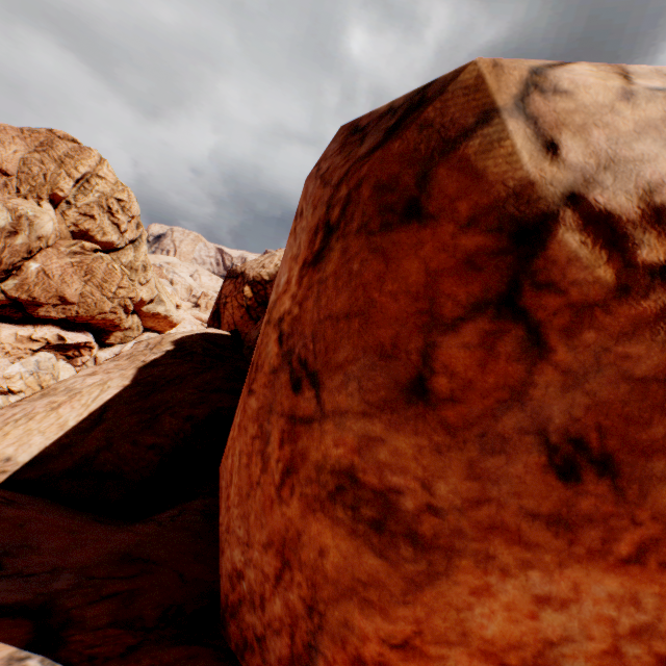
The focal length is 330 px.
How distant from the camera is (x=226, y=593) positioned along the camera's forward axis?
4.90 meters

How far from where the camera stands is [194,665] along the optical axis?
13.7 ft

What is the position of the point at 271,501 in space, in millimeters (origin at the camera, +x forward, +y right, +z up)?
(3910, -727, -1973)

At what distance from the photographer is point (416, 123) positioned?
2459mm

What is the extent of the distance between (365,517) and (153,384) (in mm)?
12824

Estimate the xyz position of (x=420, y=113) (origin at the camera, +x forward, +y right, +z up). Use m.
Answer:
(2.50, 0.66, 1.64)

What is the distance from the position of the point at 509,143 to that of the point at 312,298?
75.9 inches

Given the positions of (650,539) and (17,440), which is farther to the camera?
(17,440)

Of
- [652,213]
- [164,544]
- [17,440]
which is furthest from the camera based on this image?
[17,440]

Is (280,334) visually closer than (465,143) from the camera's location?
No

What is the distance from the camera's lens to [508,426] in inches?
87.8

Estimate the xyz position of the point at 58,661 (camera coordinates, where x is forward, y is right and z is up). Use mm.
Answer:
(3646, -3003, -3595)

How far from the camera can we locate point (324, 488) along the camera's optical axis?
9.99 feet

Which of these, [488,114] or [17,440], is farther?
[17,440]

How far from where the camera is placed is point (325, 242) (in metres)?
3.09

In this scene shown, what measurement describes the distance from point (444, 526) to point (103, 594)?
233 inches

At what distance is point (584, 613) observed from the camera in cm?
232

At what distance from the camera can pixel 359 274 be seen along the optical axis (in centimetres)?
267

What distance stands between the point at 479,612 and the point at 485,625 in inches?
4.6

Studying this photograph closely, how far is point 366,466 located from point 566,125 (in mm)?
2819

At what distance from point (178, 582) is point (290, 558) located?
3964mm

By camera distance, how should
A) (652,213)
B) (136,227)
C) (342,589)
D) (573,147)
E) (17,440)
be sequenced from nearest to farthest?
1. (652,213)
2. (573,147)
3. (342,589)
4. (17,440)
5. (136,227)

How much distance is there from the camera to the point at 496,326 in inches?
85.5
